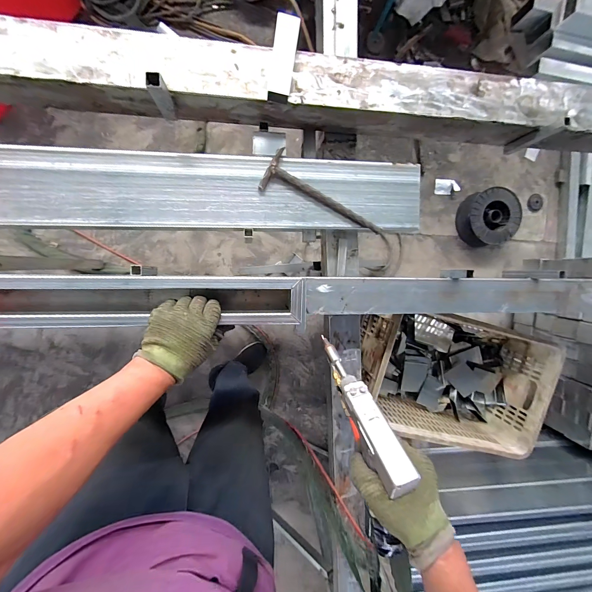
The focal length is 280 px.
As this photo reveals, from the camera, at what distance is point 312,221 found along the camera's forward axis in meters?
0.615

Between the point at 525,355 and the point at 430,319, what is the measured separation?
0.303 m

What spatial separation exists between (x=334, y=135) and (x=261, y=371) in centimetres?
100.8

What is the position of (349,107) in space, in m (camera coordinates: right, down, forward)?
(0.106, -0.374, 0.564)

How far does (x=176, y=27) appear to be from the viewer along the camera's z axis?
114.4 centimetres

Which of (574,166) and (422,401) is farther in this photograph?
(574,166)

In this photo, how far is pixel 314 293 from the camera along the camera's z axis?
59.3cm

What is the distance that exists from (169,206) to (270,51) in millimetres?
341

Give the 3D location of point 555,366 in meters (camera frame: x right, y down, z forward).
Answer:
(0.728, 0.198, 0.798)

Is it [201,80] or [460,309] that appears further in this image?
[460,309]

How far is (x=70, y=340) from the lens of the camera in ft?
4.043

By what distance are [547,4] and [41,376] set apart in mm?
2563

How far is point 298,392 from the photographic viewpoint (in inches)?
54.05

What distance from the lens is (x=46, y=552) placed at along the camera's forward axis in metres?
0.370

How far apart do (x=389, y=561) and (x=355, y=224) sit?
22.70 inches

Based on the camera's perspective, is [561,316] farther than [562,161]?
No

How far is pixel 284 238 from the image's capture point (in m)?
1.299

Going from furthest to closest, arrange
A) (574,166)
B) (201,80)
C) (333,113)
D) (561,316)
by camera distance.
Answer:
(574,166) > (561,316) > (333,113) > (201,80)

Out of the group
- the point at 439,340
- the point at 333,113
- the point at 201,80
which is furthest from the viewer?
the point at 439,340

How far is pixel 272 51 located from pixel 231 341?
109.9 centimetres

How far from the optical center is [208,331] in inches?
17.41

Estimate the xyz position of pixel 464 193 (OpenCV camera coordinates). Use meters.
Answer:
(0.810, -0.496, 1.372)

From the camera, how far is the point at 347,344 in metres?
0.719
